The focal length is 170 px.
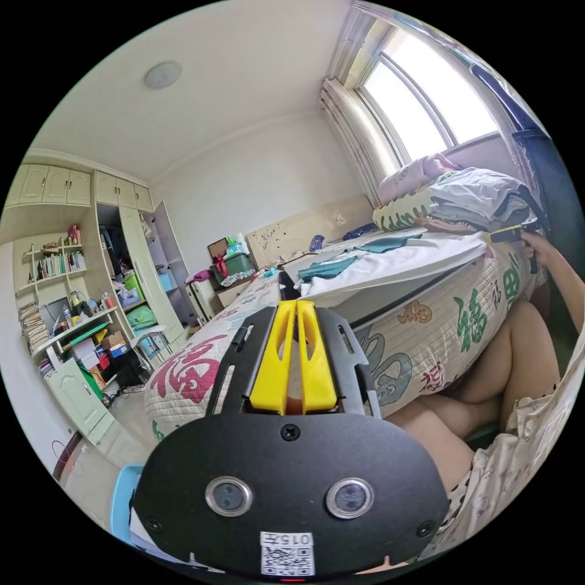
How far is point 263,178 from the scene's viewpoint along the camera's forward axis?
404.5cm

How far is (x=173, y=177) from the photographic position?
152.72 inches

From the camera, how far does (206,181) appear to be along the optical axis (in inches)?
157.69

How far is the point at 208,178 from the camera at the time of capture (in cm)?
398.8

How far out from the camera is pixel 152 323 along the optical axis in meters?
3.272

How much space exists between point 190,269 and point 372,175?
18.396ft

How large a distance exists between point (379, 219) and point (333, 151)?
3125mm

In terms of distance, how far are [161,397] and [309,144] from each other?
229.90 inches

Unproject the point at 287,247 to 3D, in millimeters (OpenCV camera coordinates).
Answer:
(-167, -1360, 4414)

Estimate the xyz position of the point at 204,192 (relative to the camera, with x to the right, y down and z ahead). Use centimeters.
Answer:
(-265.4, -314.3, 409.4)

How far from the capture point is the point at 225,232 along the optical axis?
14.589 ft

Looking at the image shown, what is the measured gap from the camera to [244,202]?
4.239 meters

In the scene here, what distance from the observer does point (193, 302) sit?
13.381 feet

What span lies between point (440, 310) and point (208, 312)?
4630 mm

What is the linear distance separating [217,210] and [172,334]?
3656 millimetres

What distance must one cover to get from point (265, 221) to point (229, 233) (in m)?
1.075

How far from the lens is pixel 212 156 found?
12.420 feet

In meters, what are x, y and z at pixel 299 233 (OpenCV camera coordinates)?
(0.139, -1.740, 4.370)
